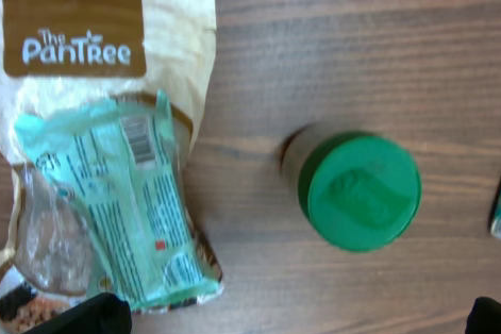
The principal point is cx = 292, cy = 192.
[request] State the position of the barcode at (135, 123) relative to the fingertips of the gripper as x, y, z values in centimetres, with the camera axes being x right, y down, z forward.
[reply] -8.1, -7.0, 8.6
